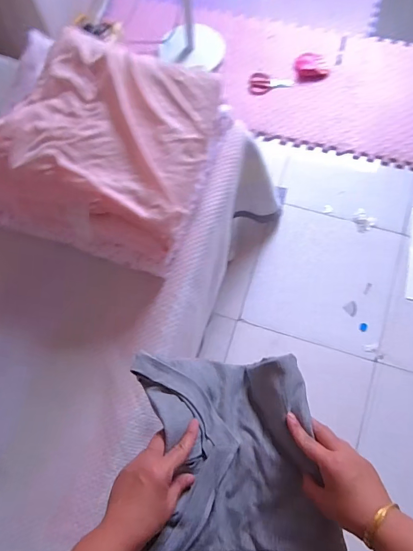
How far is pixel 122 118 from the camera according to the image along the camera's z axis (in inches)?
31.53

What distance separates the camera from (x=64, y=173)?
31.19 inches

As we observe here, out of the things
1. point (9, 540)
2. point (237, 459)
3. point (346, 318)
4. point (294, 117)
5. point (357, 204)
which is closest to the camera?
point (237, 459)

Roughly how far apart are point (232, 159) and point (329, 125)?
0.823 m

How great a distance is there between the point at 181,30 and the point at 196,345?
1416 millimetres

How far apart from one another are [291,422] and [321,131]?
4.932 feet

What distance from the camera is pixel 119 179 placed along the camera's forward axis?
781 millimetres

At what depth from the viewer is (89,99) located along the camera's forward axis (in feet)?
2.752

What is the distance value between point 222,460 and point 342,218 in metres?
1.245

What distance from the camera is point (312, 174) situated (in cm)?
163.2

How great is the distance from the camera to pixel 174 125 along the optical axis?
2.668 ft

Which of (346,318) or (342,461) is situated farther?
(346,318)

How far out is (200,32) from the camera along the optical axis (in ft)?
6.118

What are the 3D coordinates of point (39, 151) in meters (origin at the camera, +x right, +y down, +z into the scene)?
(-0.346, -0.250, 0.800)

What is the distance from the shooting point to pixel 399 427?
124.2 cm

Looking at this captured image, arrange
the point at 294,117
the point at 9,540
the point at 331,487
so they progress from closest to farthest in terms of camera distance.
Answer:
1. the point at 331,487
2. the point at 9,540
3. the point at 294,117

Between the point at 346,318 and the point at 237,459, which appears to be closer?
the point at 237,459

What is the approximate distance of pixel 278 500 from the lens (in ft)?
1.489

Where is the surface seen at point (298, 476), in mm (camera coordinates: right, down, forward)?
(120, 263, 448)

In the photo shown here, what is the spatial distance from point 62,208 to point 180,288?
31.8 centimetres

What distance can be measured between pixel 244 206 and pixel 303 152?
505mm

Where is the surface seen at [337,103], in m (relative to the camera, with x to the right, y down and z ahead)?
(0.581, -0.744, 1.732)

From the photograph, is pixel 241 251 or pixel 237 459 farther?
pixel 241 251
